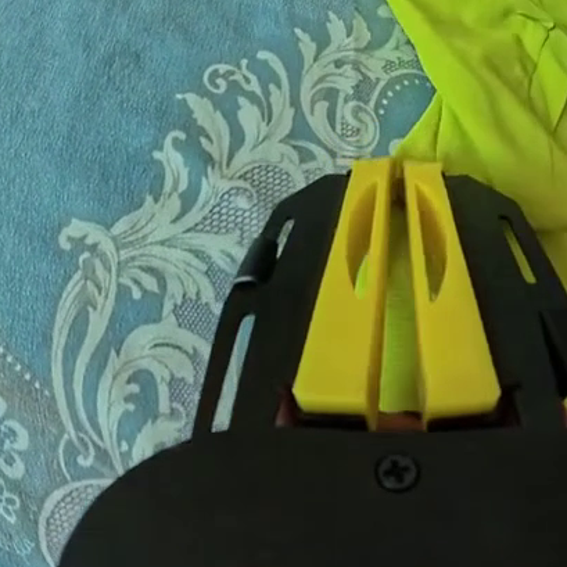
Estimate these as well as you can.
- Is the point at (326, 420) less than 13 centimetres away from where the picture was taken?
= Yes.
